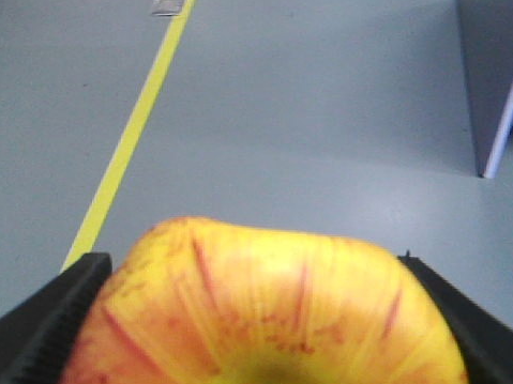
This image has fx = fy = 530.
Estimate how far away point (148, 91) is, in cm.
175.8
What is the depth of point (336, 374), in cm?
8.8
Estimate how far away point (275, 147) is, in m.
1.524
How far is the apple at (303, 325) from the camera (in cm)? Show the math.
Real size ≈ 6.4 cm
Opposite edges: (83, 325), (447, 325)
Apparent size = 447 − 83 = 364 px
Depth = focal length × real size ÷ apparent size = 530 × 6.4 ÷ 364 = 9.3 cm
